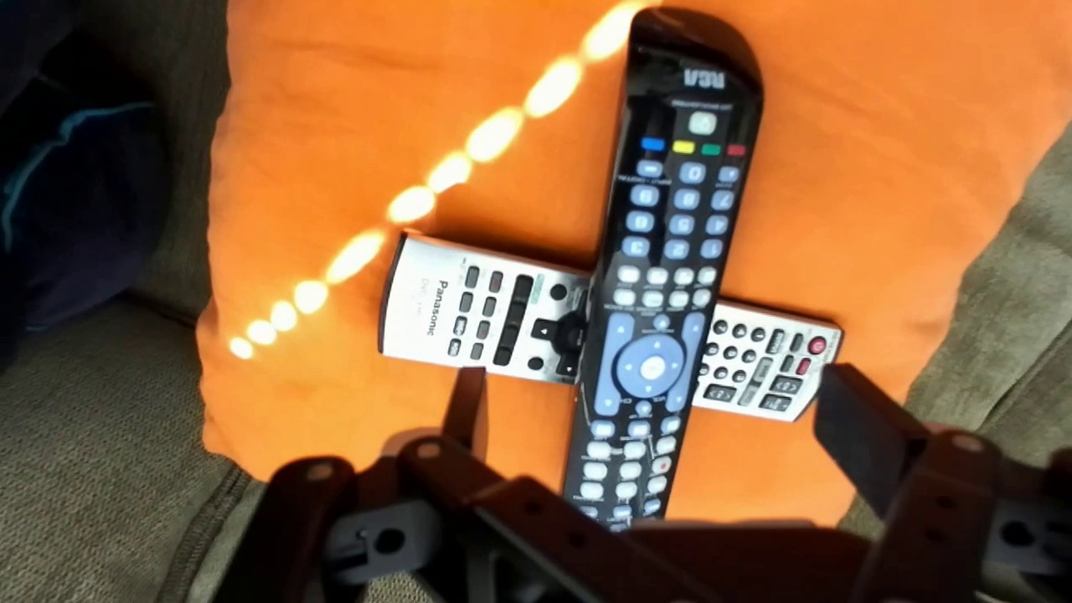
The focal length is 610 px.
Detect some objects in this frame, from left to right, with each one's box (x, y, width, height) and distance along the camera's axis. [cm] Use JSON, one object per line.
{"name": "dark blue fabric", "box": [0, 33, 170, 325], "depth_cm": 35.0}
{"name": "orange pillow", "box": [198, 0, 874, 523], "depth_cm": 22.1}
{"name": "silver remote control", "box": [379, 231, 210, 153], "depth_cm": 22.7}
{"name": "black remote control", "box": [564, 8, 198, 523], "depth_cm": 17.6}
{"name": "silver remote control", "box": [693, 298, 150, 123], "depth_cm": 25.5}

